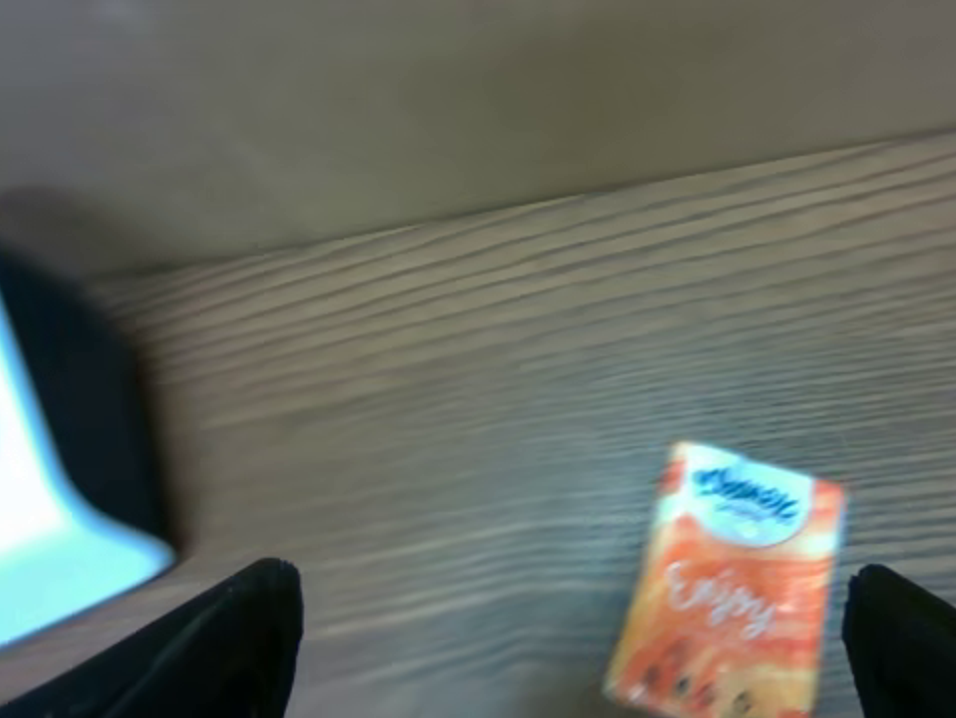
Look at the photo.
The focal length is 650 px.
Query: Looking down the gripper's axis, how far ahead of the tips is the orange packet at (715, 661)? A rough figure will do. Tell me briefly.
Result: 6 centimeters forward.
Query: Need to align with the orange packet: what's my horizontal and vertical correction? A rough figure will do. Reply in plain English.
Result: Needs 4 centimeters right and 9 centimeters down to point at the orange packet.
